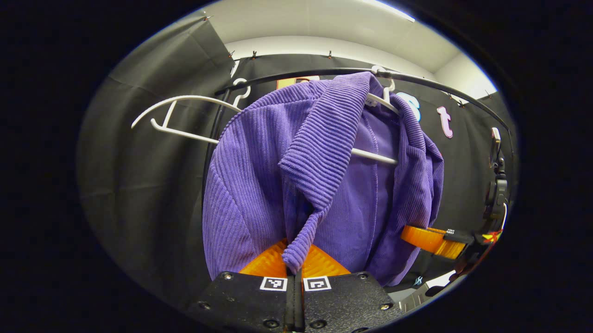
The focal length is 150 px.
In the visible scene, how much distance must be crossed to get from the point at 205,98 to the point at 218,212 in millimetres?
231

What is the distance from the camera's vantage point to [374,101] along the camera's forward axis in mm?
174

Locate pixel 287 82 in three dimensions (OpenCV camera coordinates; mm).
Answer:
(-49, -573, 730)

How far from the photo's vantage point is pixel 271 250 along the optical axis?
10.1cm

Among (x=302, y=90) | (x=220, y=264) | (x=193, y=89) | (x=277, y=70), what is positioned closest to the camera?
(x=220, y=264)

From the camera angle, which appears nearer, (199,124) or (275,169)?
(275,169)

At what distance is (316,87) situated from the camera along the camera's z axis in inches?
5.24

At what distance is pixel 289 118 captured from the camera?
127 millimetres

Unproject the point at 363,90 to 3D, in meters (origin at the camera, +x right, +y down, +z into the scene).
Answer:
(0.066, -0.086, 0.115)

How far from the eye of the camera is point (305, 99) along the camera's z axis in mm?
128

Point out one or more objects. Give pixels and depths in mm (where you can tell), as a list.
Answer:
- white hanger [373, 156]
- purple corduroy jacket [259, 175]: 126 mm
- black rail [296, 74]: 234 mm

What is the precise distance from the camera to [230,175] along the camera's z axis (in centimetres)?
11.5

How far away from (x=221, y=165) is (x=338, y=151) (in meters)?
0.095

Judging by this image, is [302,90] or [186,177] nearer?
[302,90]

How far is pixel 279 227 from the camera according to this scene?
13.0cm

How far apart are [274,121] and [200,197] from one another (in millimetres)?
675

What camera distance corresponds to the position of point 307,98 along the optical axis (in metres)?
0.128

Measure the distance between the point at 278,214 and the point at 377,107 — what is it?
0.214 m
